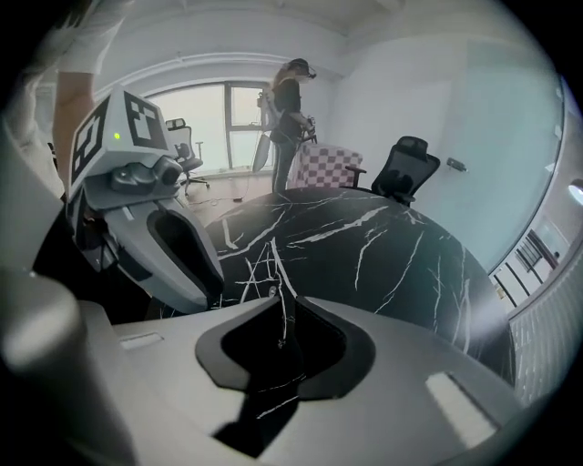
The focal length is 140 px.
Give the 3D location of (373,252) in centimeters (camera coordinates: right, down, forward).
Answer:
(15.8, 4.4, 23.8)

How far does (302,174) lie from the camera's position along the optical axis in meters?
1.230

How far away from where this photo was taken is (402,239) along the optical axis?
275 millimetres

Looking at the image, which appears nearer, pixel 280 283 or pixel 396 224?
pixel 280 283

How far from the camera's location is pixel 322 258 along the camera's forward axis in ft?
0.729

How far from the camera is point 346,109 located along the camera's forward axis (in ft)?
5.814

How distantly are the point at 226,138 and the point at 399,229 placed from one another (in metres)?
3.071

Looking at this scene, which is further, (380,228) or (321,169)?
(321,169)

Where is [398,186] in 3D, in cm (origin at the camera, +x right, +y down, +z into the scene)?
(99.9, -40.7, 105.8)

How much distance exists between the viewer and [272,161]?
9.057 feet

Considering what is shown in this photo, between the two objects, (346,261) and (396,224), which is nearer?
(346,261)

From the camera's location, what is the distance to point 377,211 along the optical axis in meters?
0.370

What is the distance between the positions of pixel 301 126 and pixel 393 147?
959 millimetres

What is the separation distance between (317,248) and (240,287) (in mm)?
141

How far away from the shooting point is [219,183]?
7.596 ft

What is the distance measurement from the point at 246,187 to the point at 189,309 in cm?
237.3

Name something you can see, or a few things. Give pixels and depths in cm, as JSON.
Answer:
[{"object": "person", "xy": [291, 119], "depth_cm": 111.6}]

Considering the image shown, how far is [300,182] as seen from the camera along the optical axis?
130.9 cm
